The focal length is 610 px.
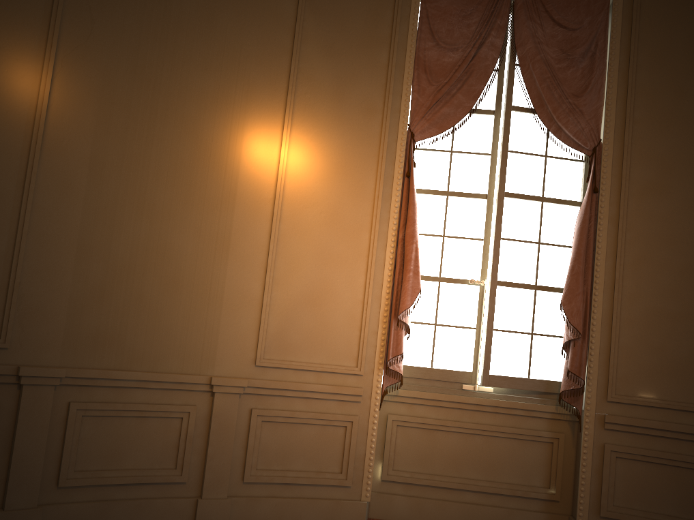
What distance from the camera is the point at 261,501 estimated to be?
3.67 meters

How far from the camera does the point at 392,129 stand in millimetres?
4142

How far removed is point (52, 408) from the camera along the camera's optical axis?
323 cm

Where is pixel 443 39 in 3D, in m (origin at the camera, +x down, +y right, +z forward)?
(-1.52, 0.66, 4.22)

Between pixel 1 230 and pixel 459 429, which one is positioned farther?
pixel 459 429

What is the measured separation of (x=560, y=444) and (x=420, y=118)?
94.6 inches

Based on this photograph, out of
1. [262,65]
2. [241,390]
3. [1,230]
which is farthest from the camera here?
[262,65]

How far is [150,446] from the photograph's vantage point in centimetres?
349

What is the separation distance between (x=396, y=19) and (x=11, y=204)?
8.78ft

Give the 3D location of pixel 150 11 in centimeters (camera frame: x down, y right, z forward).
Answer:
(-144, -114, 365)

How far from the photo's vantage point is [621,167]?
3.93 m

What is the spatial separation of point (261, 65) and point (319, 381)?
2.06m

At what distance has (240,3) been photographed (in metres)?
3.94

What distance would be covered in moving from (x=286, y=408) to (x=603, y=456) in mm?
2019

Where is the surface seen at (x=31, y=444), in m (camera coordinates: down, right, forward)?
(0.94, -1.61, 3.12)

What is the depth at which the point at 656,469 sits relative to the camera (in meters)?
3.56

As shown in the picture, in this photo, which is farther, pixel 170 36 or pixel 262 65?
pixel 262 65

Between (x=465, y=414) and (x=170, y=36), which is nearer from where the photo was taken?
(x=170, y=36)

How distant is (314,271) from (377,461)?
140 centimetres

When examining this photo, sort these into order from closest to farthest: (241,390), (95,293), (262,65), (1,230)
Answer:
(1,230), (95,293), (241,390), (262,65)

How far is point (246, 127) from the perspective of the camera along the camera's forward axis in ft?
12.7

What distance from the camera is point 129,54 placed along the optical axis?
3.57m

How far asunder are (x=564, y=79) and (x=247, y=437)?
10.4 feet
